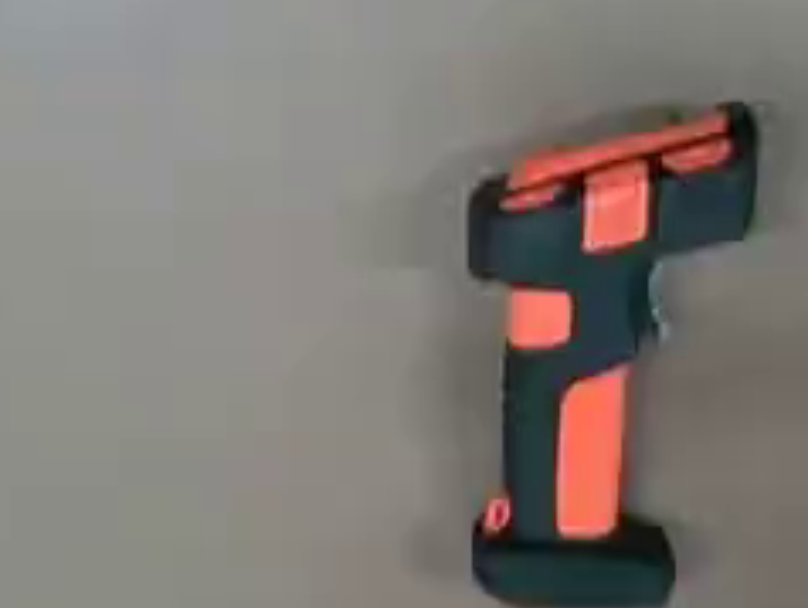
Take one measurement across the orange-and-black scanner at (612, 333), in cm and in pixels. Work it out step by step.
Real size: about 17.9 cm
Edges: (612, 140), (612, 606)
Size in the image = 606 - 140 = 466 px
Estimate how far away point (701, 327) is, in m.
0.517
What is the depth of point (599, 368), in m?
0.482
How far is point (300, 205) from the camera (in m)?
0.499
